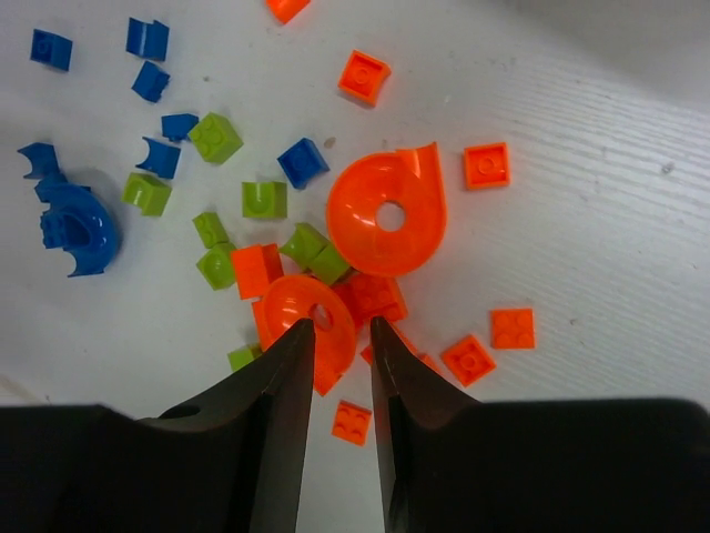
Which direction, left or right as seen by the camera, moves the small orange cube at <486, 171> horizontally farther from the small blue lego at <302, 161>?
right
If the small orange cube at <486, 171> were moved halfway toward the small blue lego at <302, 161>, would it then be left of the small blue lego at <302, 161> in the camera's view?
no
